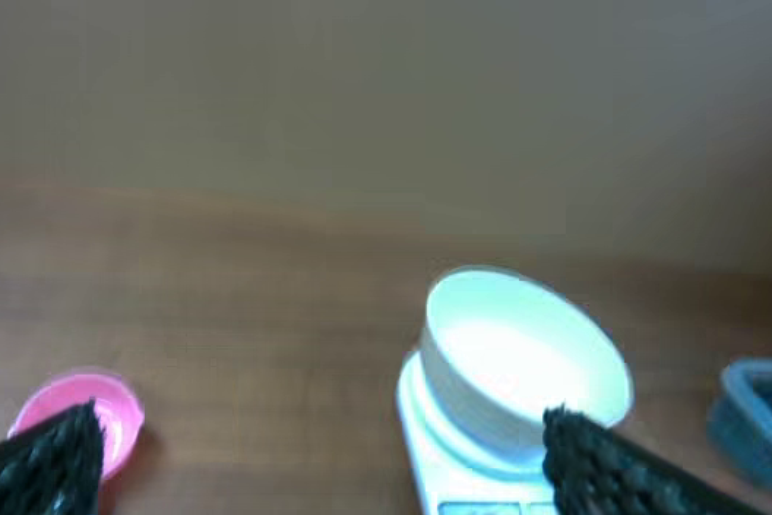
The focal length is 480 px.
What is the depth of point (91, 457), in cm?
9.1
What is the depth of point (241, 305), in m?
0.479
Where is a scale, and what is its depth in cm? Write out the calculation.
Pixel: (475, 451)
Endpoints: (396, 396), (630, 396)
Size in pixels = 630 - 396 = 234 px
Actual size ≈ 17.7 cm
Depth = focal length · actual size / size in pixels = 480 · 17.7 / 234 = 36.3 cm
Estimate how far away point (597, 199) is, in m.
0.694
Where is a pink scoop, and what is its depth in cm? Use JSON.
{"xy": [84, 385], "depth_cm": 32.5}
